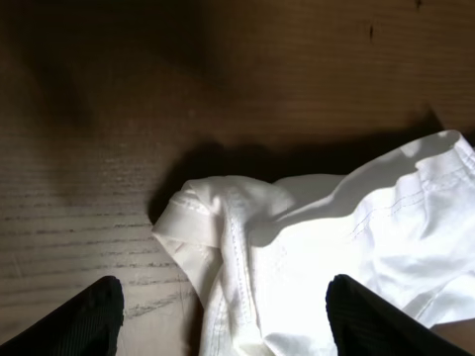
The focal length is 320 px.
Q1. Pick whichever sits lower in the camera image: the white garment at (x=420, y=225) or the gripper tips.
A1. the gripper tips

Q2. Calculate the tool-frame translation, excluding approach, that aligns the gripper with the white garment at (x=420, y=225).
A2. right by 0.118 metres, down by 0.038 metres

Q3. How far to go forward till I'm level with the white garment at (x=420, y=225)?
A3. 0.090 metres

